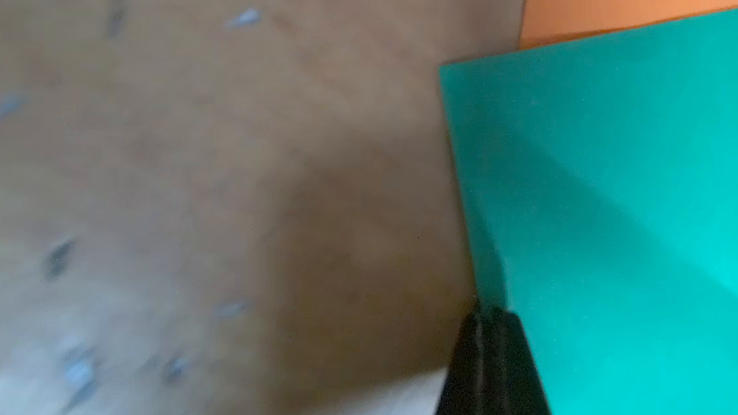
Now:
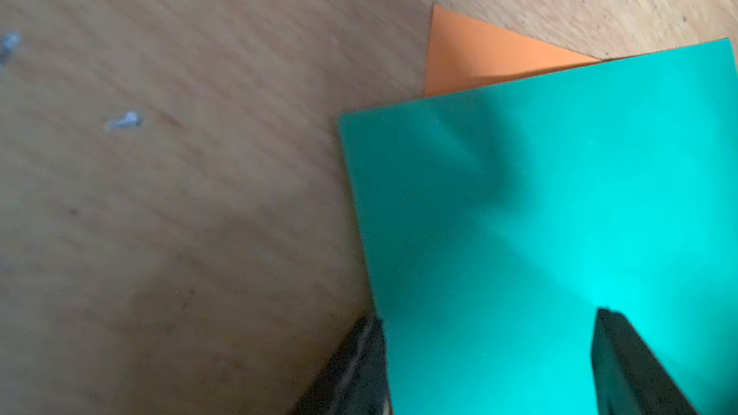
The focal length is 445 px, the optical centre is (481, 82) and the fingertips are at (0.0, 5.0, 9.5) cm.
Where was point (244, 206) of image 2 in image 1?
[350, 110]
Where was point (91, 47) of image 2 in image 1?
out of view
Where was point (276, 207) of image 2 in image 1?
[379, 114]
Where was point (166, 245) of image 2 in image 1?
[281, 139]
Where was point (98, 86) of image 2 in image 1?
out of view
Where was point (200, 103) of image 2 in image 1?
[310, 5]
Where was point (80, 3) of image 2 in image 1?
out of view
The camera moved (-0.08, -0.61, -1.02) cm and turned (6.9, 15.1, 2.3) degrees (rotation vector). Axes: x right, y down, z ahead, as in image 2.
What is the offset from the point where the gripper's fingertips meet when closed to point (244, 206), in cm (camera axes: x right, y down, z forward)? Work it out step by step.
Same point in image 1: (350, 110)
Lens distortion: small
Corrected for the turn = (350, 110) rotated by (-6.9, -15.1, -2.3) degrees = (207, 180)
Disparity in x = 207 - 244 = -37 px
Pixels from centre = 207 - 481 = -274 px
Depth = (focal length * move right - pixels from centre * move ahead) / disparity = (445 * (-0.08) - (-274) * (-1.02)) / (-37) = (-35.6 - 279.48) / (-37) = -315.08 / (-37) = 8.5 cm
Right of the camera: about -4.6 cm
Down from the camera: about 2.2 cm
Offset = (right, down, depth) - fingertips = (-4.6, 2.2, 8.5) - (0.0, 5.0, 9.5) = (-4.6, -2.8, -1.0) cm
Would closing now pinch that exact spot? no
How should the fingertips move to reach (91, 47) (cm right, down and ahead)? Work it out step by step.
Same point in image 1: out of view, so can't triangulate
Estimated depth: about 7.6 cm
Right of the camera = (x - centre x) * depth / focal length = (91 - 481) * 7.6 / 445 = -6.7 cm
Down from the camera = (y - centre y) * depth / focal length = (47 - 82) * 7.6 / 445 = -0.6 cm
Offset = (right, down, depth) - fingertips = (-6.7, -0.6, 7.6) - (0.0, 5.0, 9.5) = (-6.7, -5.6, -1.9) cm
Would closing now pinch that exact spot? no
